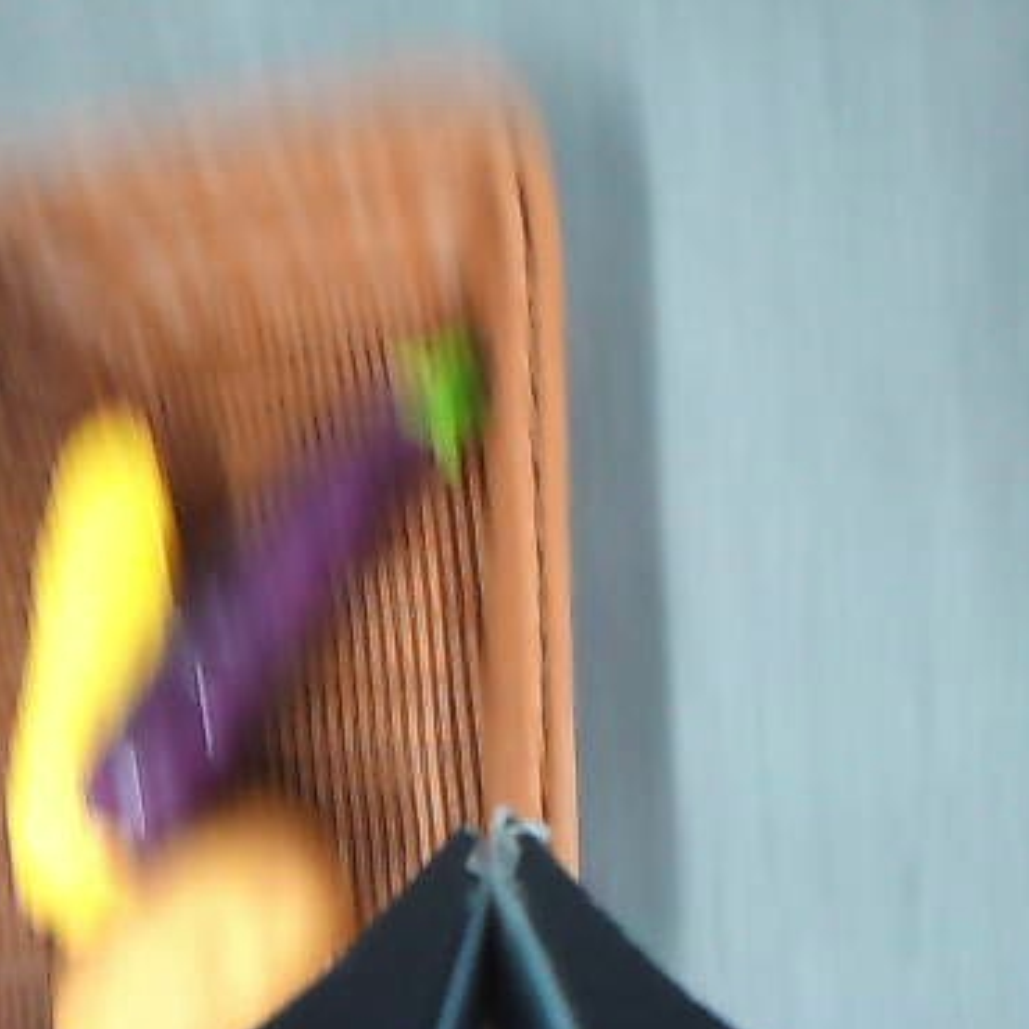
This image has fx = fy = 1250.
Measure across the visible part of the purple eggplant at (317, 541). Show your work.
True size ≈ 17.2 cm
Endpoints: (112, 821), (466, 339)
Apparent size = √((466 - 112)² + (821 - 339)²) = 598 px
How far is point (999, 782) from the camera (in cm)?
34.6
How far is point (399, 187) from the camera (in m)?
0.351
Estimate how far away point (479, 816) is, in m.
0.364
